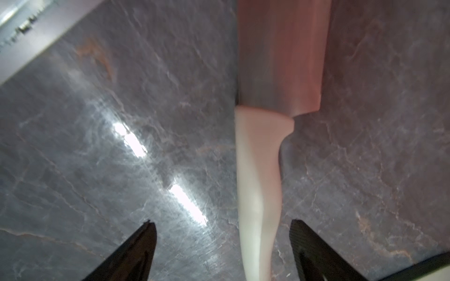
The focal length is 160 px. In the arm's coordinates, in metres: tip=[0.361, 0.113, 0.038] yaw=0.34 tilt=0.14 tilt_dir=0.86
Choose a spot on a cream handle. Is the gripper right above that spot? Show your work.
Cream handle: at (263, 127)
Going straight down, the gripper lands at: (219, 197)
Offset right in the image ~ 0.023 m
Offset up in the image ~ 0.056 m
Image right, in the arm's axes = (cos(yaw), sin(yaw)) = (cos(0.34), sin(0.34)) = (0.943, 0.333)
Image up, in the arm's axes = (-sin(yaw), cos(yaw)) = (-0.333, 0.943)
Move = offset right * image right + offset up * image up = 0.023 * (0.943, 0.333) + 0.056 * (-0.333, 0.943) = (0.003, 0.060) m
New position = tip + move = (0.361, 0.113) + (0.003, 0.060) = (0.364, 0.173) m
Length of the move = sqrt(0.003**2 + 0.060**2) = 0.060 m
Lined up (within 0.02 m)? 0.060 >= 0.02, so no
